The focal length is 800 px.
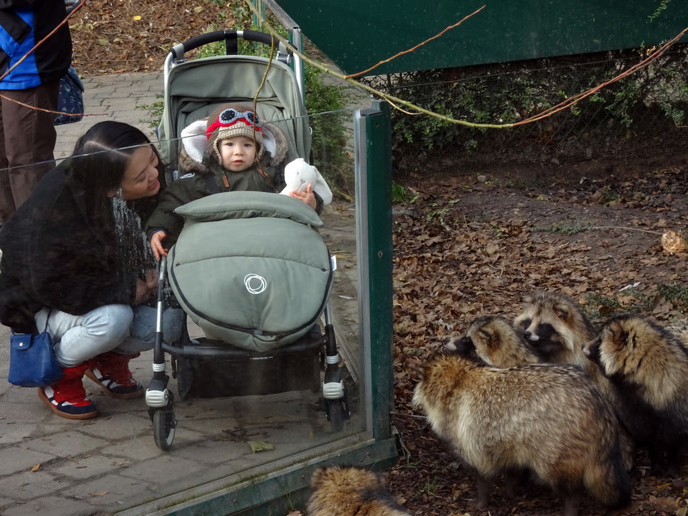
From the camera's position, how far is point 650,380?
3.85 m

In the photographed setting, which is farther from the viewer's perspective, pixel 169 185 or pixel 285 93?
pixel 285 93

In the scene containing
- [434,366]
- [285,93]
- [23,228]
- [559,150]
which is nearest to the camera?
[23,228]

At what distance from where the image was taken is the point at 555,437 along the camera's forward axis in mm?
3432

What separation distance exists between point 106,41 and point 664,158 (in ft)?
34.8

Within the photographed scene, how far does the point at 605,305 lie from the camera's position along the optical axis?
592cm

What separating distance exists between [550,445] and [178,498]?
65.5 inches

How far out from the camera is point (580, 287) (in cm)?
652

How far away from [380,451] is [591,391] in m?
1.15

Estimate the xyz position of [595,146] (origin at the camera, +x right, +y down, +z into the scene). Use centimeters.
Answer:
(301, -134, 962)

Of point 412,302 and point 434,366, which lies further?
point 412,302

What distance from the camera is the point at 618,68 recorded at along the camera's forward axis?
9328 mm

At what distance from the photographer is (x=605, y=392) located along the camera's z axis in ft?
13.4

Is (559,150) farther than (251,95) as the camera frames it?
Yes

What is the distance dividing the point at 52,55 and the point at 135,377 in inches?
131

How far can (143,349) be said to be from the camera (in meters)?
3.59

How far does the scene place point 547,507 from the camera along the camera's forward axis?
3.81 meters

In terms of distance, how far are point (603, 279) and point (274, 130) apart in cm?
390

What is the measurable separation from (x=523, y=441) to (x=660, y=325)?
3.69 ft

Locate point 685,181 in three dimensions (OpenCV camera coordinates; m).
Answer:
(3.87, -0.87, 9.10)

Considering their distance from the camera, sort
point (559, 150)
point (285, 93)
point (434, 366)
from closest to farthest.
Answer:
point (434, 366)
point (285, 93)
point (559, 150)

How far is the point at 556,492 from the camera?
3543 millimetres

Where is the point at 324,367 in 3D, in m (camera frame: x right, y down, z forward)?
(-0.10, 0.53, 3.90)
